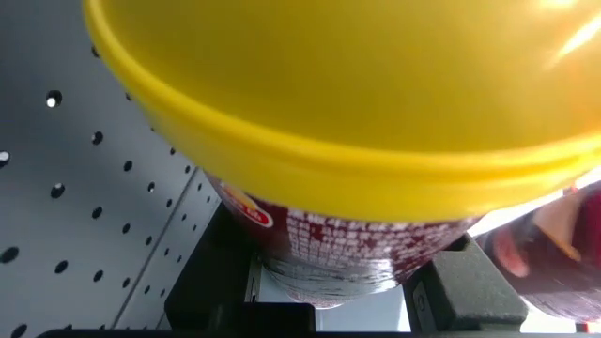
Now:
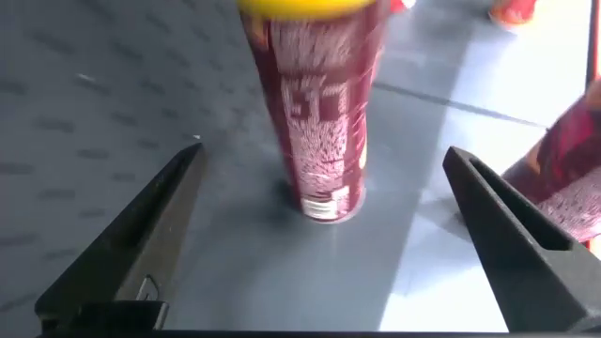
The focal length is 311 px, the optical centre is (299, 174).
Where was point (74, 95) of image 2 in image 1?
out of view
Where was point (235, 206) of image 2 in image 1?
hidden
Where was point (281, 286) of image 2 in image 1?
out of view
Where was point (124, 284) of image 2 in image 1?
on the gripper
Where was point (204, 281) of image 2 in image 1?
out of view
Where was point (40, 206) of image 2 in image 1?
out of view
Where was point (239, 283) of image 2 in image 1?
out of view
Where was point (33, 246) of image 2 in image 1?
out of view
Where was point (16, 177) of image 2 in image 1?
out of view
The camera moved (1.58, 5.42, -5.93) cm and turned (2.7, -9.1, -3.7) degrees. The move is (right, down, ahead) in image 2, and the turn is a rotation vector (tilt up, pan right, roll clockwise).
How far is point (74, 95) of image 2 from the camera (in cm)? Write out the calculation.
In image 1: out of view, so can't triangulate
Depth ≈ 14.6 cm
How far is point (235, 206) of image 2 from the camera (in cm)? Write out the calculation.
In image 1: hidden, so can't triangulate
Depth ≈ 29.3 cm
